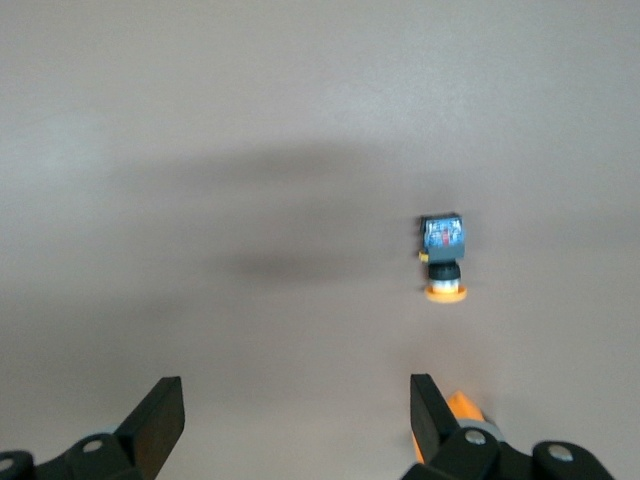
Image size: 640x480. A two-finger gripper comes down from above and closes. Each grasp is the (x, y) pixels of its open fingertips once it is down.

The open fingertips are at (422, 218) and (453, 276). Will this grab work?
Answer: No

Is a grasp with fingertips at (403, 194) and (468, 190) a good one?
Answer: No

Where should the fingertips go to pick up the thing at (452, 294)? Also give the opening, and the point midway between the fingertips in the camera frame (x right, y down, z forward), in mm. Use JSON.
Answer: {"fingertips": [[407, 257], [470, 252]], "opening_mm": 60, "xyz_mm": [112, 13, 373]}

